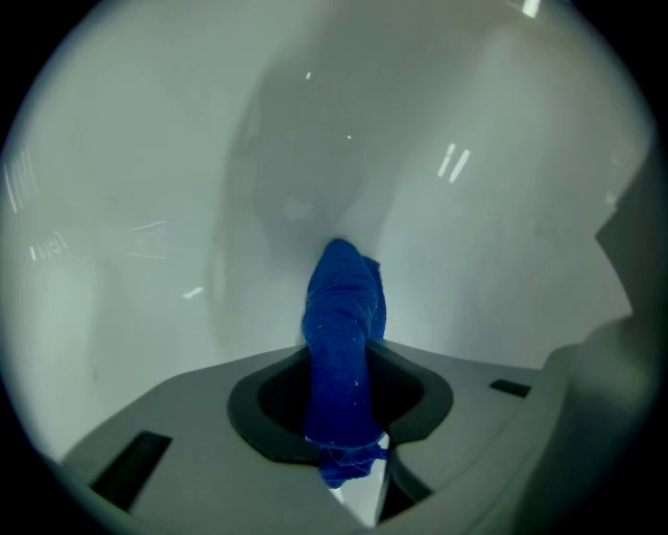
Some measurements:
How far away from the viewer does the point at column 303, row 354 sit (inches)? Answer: The point at column 303, row 354 sits 3.0 in from the camera.
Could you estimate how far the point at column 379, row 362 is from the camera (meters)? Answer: Measured from the camera, the point at column 379, row 362 is 0.073 m away.
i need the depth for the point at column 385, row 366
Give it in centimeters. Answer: The point at column 385, row 366 lies at roughly 6.9 cm from the camera.
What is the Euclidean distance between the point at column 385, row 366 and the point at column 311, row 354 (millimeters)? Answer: The distance of the point at column 385, row 366 from the point at column 311, row 354 is about 39 mm.
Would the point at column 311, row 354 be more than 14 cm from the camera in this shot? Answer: No.
